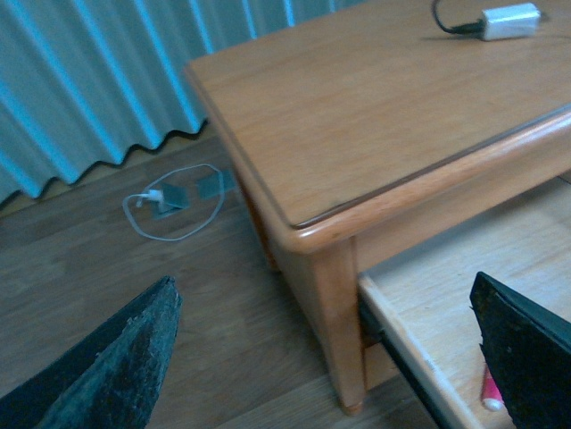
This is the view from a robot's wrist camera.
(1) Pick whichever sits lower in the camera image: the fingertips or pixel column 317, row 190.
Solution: In the camera image, the fingertips appear lower than pixel column 317, row 190.
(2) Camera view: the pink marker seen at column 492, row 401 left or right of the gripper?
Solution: Easy: right.
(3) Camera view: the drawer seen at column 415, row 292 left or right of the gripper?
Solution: Easy: right.
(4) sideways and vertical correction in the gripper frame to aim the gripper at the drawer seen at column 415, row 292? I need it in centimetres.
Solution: Shift 13.9 centimetres right and 20.9 centimetres down.
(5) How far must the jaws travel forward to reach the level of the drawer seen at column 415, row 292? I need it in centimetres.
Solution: 23.2 centimetres forward.
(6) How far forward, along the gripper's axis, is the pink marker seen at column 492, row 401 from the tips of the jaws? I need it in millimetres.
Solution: Approx. 110 millimetres.
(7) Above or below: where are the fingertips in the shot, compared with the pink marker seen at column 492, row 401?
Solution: The fingertips appear above the pink marker seen at column 492, row 401 in the shot.
